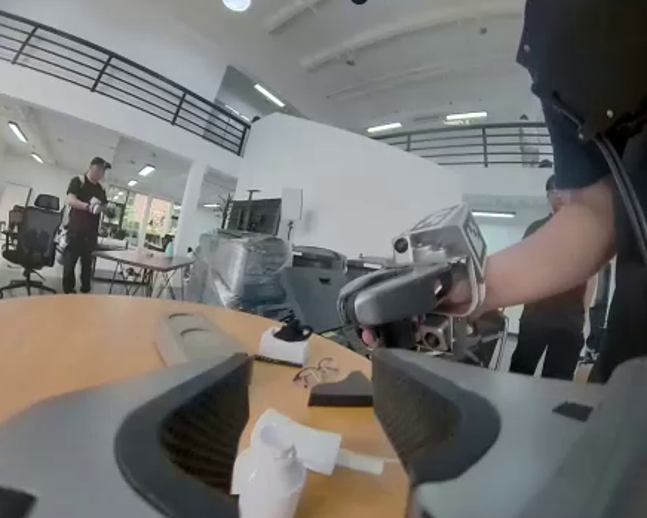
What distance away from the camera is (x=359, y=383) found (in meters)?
0.55

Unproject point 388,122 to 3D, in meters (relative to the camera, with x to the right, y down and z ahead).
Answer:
(2.720, -5.584, 8.076)

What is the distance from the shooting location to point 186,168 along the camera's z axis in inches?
204.48

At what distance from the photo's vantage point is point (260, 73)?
535.0 cm

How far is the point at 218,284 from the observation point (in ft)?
5.59

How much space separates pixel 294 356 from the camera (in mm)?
674

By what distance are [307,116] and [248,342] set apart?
8385 mm

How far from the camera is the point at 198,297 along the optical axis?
1832 mm

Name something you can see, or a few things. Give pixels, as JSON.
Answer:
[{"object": "bottle", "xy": [261, 500]}]

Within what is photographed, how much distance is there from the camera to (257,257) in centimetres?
177.7

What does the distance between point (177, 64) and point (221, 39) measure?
1.59 m

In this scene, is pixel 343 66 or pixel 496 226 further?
pixel 343 66

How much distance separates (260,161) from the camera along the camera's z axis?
16.329ft

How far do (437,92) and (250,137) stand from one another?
21.642ft

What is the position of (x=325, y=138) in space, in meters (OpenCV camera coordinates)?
(0.056, -2.306, 3.928)

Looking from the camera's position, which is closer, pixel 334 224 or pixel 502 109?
pixel 334 224

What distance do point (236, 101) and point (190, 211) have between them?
490.9cm

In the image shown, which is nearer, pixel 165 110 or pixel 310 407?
pixel 310 407
